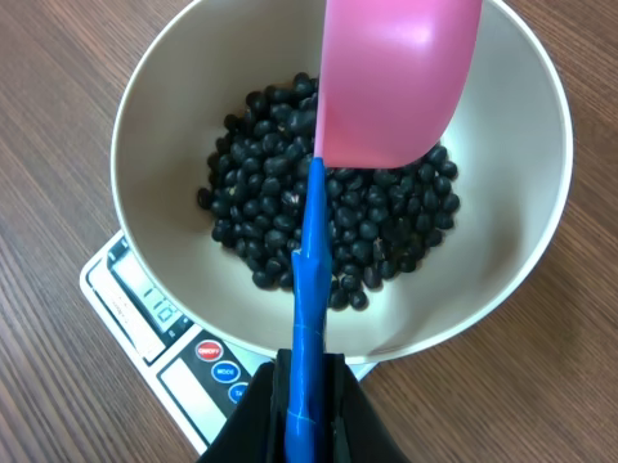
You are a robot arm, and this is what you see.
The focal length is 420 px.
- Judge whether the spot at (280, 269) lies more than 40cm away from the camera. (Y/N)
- N
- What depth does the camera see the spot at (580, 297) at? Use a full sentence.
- The distance from the camera to the spot at (580, 297) is 22.3cm.
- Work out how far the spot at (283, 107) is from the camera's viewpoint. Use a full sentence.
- The distance from the camera to the spot at (283, 107) is 20.3cm.
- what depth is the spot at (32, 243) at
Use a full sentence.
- The camera sees the spot at (32, 243) at a depth of 26.8cm.
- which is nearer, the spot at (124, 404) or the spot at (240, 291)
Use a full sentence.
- Looking at the spot at (124, 404) and the spot at (240, 291), what sits nearer the lens is the spot at (240, 291).
